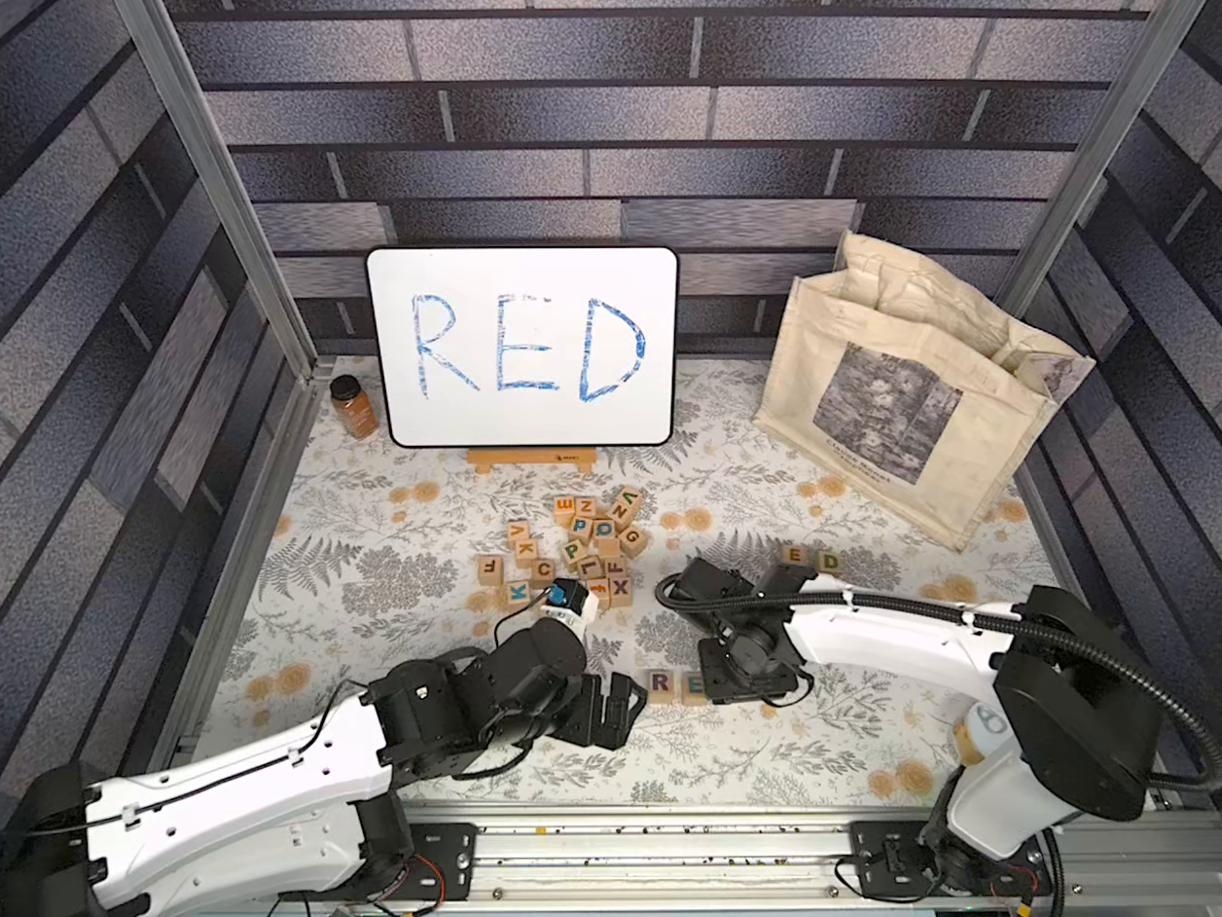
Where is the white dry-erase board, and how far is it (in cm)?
(484, 346), 98.4 cm
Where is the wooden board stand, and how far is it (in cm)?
(585, 459), 105.8 cm
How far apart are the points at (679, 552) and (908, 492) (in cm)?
32.7
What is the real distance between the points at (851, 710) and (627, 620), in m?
0.295
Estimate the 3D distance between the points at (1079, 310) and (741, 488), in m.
0.547
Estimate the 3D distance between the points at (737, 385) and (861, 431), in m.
0.267
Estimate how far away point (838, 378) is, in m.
0.981
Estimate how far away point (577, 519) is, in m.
1.002
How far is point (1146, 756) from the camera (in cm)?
45.7
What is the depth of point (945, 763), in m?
0.823
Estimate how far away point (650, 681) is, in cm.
85.9
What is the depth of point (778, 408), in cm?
109.6
